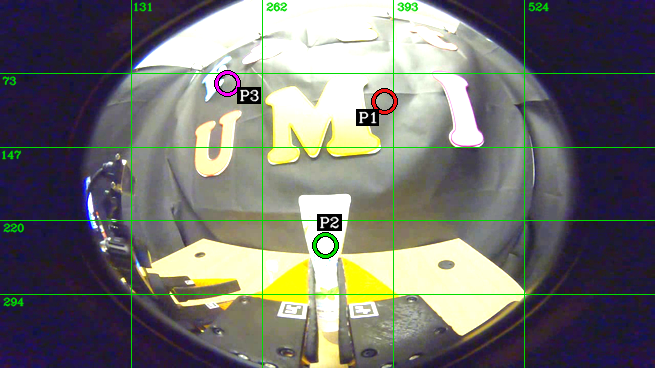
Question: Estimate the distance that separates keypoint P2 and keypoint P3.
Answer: 0.95 m.

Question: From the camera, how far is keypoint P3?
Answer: 0.54 m.

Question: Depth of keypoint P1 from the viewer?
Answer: 0.40 m.

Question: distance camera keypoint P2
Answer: 0.13 m.

